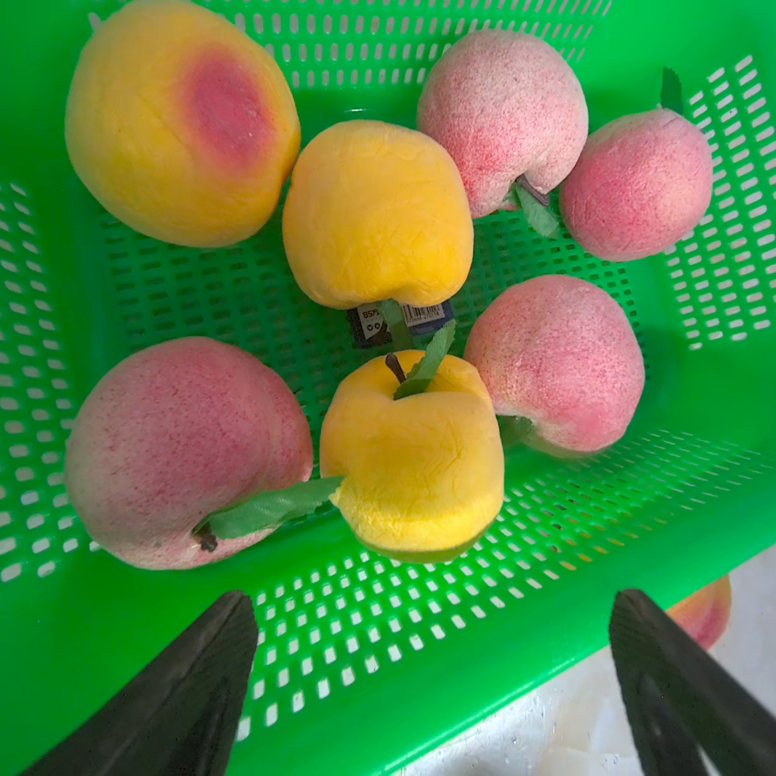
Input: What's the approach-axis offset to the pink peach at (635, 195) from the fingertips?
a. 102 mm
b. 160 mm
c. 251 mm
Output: b
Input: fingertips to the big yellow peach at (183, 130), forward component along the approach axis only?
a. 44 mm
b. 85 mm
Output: b
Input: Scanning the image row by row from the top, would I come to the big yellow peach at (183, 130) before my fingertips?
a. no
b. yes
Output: b
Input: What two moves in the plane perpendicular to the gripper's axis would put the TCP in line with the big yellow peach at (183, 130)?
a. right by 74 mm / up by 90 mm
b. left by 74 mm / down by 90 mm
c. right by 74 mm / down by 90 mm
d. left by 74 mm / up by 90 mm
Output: d
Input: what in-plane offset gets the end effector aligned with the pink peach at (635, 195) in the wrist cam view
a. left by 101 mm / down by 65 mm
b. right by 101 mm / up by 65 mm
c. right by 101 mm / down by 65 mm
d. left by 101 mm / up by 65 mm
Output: b
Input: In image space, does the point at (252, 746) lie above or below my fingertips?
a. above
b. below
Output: b
